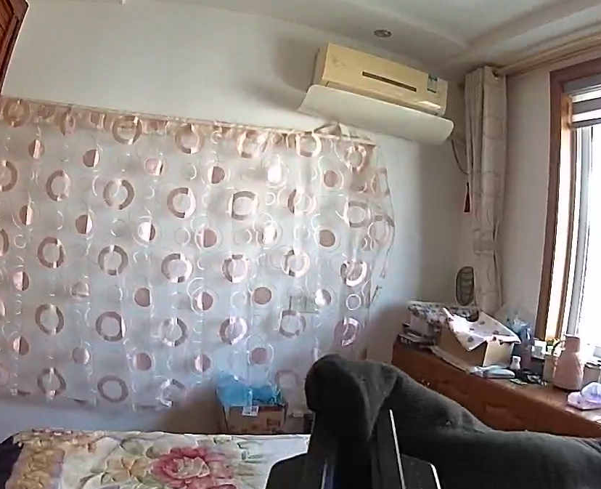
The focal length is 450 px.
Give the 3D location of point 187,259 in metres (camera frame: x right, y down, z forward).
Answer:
(-0.533, 0.062, 2.085)

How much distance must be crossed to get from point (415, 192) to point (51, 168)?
6.297 feet

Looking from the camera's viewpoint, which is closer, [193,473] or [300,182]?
[193,473]

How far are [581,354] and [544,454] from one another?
1.825 meters

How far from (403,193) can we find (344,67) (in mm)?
773

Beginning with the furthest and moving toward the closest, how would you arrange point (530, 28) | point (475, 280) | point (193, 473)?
point (475, 280) > point (530, 28) > point (193, 473)

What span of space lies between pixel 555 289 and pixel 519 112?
3.285ft

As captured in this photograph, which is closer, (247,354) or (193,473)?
(193,473)

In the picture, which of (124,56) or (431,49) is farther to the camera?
(431,49)

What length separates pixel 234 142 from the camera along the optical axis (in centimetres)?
216.0

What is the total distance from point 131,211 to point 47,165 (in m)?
0.486

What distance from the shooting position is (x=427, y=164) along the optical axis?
252.1 cm

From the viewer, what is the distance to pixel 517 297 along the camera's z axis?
213.0cm

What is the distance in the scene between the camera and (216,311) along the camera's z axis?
2135mm

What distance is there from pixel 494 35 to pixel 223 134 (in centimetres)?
149.7

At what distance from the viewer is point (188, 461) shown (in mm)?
1271

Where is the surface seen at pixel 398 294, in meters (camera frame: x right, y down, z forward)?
(0.545, 0.274, 2.453)

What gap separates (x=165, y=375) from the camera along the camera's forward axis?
2.039 metres

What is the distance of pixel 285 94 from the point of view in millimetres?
2253

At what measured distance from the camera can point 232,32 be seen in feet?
7.098

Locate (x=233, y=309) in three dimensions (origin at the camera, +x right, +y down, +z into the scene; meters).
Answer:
(-0.329, 0.311, 2.160)

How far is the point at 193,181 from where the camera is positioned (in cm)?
209.1

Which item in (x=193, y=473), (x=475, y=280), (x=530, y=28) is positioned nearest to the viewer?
(x=193, y=473)
